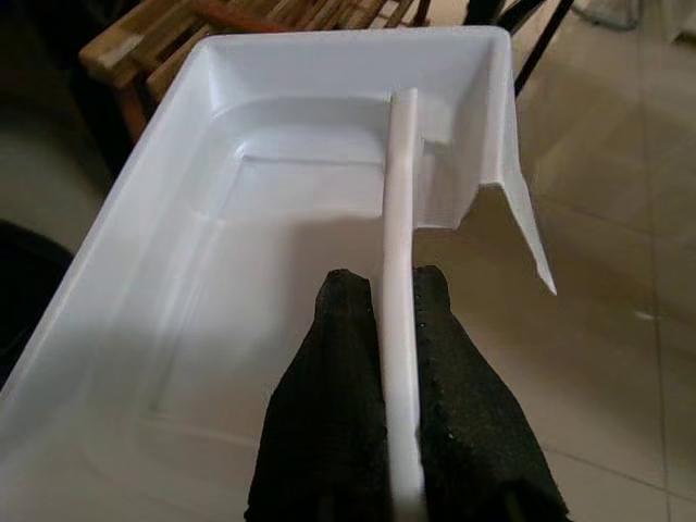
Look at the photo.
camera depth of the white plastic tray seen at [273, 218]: 188 millimetres
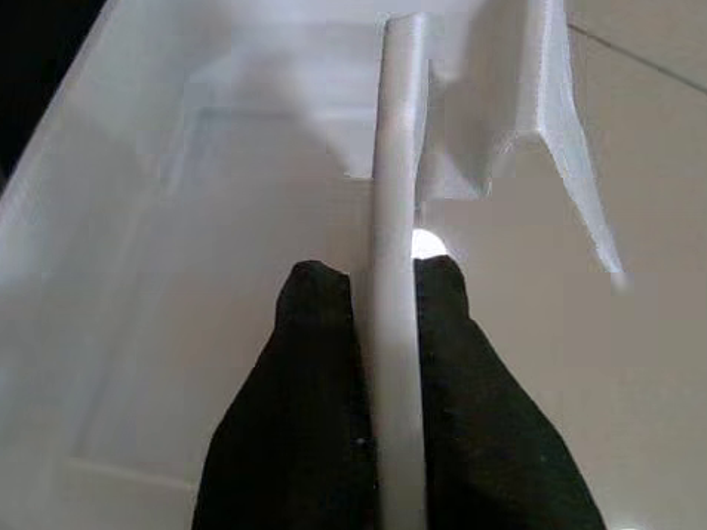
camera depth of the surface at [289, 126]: 202 millimetres
